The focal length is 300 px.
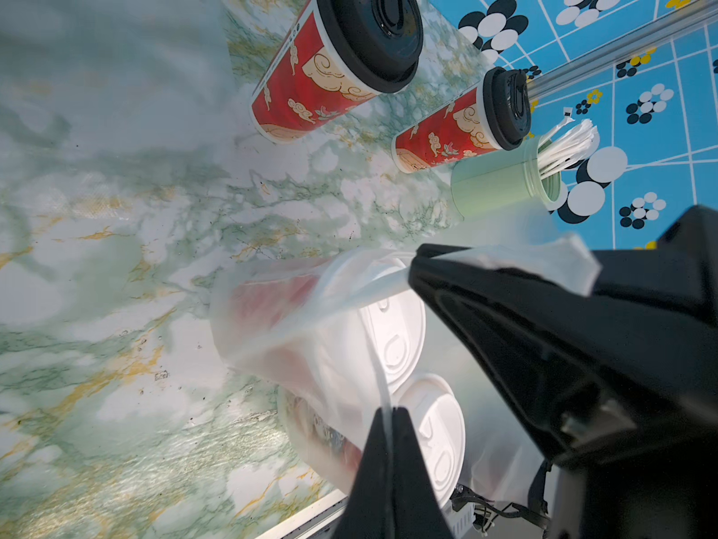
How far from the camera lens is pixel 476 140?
1.133 ft

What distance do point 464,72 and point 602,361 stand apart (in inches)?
27.19

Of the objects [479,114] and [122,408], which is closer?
[122,408]

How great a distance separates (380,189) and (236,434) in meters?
0.324

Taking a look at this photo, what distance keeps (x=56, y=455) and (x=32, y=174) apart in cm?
18.3

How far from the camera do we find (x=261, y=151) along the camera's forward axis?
32.8 cm

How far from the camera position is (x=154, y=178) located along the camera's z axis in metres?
0.269

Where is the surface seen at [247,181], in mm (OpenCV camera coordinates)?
(-113, -85, 317)

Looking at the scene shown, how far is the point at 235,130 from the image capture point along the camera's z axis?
31.1cm

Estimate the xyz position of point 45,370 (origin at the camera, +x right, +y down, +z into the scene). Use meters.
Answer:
(-0.213, 0.064, 0.230)

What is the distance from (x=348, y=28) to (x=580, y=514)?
0.249 meters

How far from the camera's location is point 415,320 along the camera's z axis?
7.60 inches

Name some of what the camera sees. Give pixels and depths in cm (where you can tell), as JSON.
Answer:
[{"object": "table", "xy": [80, 234], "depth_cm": 24.1}, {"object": "bag", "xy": [276, 327]}, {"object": "straw cup", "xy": [499, 187], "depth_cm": 47.4}]

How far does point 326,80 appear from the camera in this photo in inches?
8.82

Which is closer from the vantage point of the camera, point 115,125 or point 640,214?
point 115,125

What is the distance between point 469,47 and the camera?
2.040ft

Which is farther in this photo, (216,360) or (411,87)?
(411,87)

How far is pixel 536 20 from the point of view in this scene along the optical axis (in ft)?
1.877
